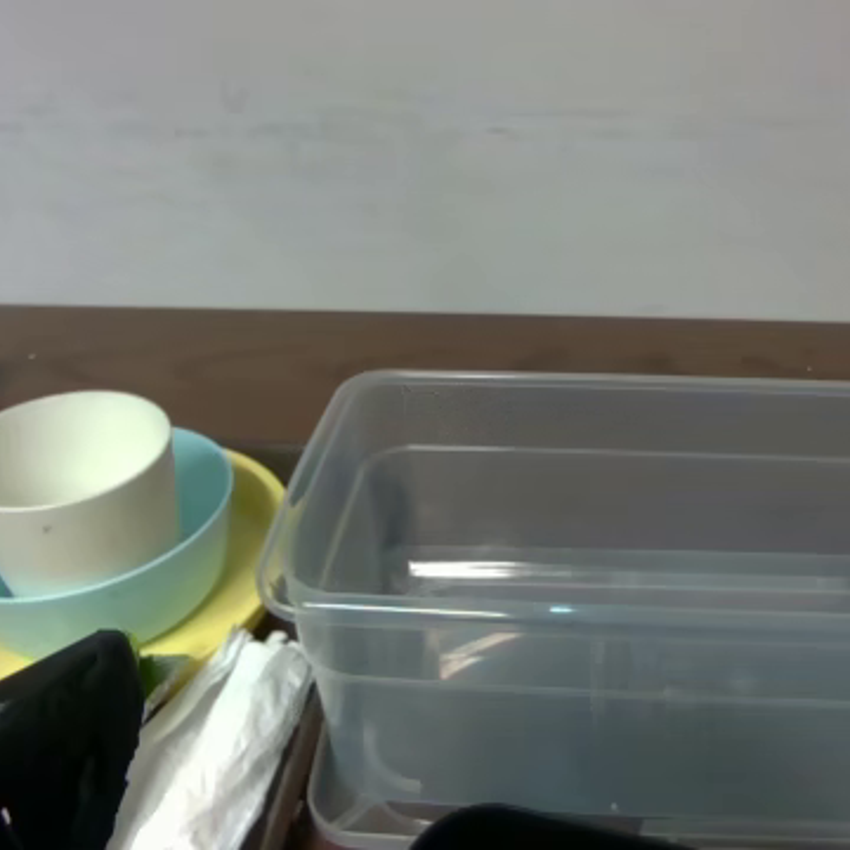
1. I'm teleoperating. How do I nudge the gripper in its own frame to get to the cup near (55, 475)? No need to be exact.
Left by 18 centimetres / down by 7 centimetres / forward by 19 centimetres
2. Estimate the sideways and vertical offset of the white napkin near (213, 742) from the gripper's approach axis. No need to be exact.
Left by 10 centimetres / down by 13 centimetres
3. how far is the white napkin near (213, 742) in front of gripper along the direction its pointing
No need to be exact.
11 centimetres
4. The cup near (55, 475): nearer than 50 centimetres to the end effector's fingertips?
Yes
